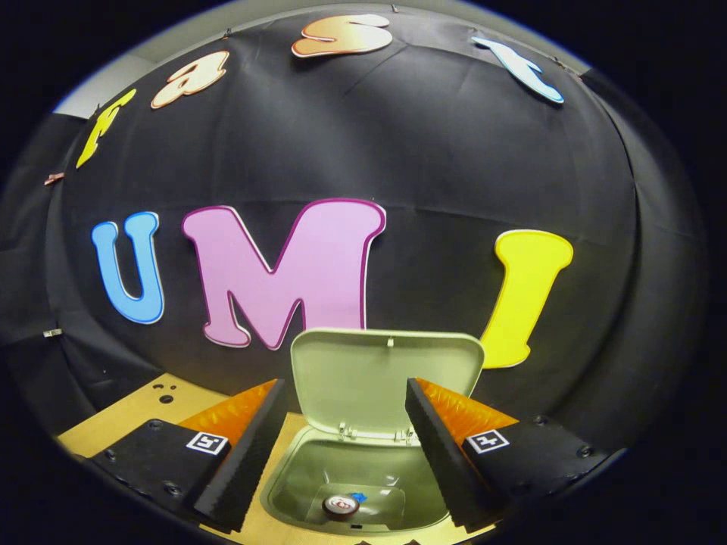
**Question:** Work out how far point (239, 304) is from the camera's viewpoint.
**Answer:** Roughly 382 millimetres.

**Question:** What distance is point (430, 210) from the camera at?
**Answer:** Roughly 314 millimetres.

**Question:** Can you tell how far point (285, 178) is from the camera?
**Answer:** Roughly 314 millimetres.

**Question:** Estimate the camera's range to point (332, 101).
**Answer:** Roughly 273 millimetres.

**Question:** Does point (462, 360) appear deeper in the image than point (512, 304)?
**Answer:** Nope.

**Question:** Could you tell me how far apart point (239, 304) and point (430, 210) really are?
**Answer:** Roughly 352 millimetres.

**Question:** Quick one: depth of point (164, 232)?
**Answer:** Roughly 347 millimetres.

